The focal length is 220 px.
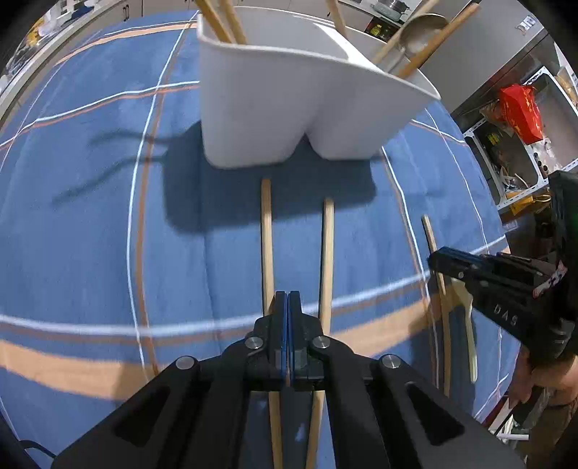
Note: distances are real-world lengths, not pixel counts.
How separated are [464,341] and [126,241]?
0.32 metres

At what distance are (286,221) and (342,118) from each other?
7.6 centimetres

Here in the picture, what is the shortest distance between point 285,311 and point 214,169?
102 mm

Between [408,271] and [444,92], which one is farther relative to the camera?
[444,92]

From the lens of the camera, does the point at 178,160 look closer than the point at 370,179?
Yes

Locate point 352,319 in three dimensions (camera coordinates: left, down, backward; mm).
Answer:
(-43, 53, -139)

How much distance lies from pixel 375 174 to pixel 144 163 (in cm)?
18.9

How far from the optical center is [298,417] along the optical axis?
0.356 feet

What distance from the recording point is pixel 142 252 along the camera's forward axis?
111 millimetres

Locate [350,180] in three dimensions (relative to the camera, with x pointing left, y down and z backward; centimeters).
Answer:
(-5.1, -4.9, -17.2)

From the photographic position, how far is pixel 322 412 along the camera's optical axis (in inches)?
4.41

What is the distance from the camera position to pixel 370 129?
5.28 inches

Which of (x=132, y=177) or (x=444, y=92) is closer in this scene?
(x=132, y=177)

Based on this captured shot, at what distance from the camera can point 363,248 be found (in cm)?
15.7

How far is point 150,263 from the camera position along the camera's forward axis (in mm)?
111

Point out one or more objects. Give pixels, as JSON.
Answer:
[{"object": "metal ladle", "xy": [421, 30]}]

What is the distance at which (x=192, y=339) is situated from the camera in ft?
0.35

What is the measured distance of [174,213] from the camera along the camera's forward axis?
0.12 m
